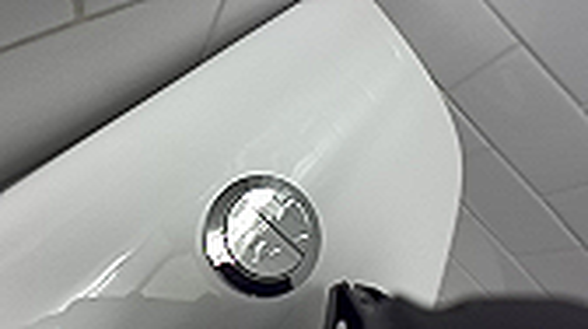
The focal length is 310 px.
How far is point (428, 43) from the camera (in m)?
0.314
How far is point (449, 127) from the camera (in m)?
0.260
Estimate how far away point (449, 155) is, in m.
0.248
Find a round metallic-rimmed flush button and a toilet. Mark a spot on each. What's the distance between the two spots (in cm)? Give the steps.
Round metallic-rimmed flush button: at (260, 239), depth: about 15.6 cm
Toilet: at (264, 190), depth: about 16.7 cm
Offset across the image: about 2.4 cm
Depth offset = 16.7 - 15.6 = 1.1 cm
Total distance = sqrt(offset across the image^2 + depth offset^2) = sqrt(2.4^2 + 1.1^2) = 2.6 cm
